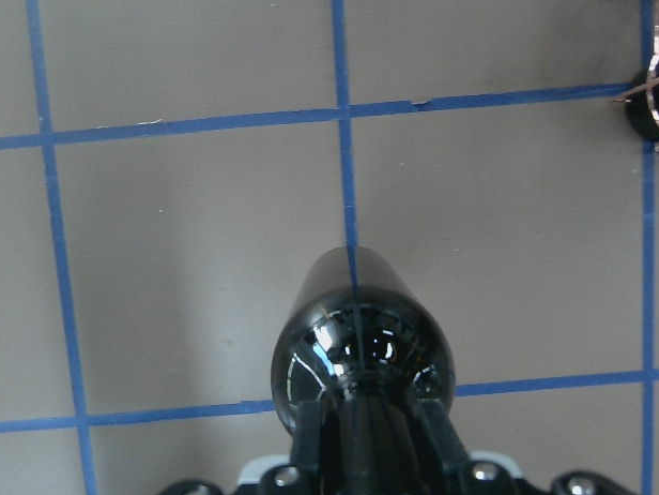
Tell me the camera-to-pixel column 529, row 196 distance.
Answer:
40.2 cm or so.
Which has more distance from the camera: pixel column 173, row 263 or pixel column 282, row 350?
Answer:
Pixel column 173, row 263 lies farther out.
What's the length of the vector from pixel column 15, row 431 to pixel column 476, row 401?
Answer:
Just about 40.0 cm.
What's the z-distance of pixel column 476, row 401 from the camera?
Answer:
The depth is 42.2 cm.
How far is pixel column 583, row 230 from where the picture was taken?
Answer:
It's 40.4 cm away.
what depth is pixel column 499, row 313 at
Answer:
41.3 cm from the camera.
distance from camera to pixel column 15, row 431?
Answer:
It's roughly 43.2 cm from the lens.
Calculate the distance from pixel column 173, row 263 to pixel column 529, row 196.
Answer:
Close to 29.8 cm.
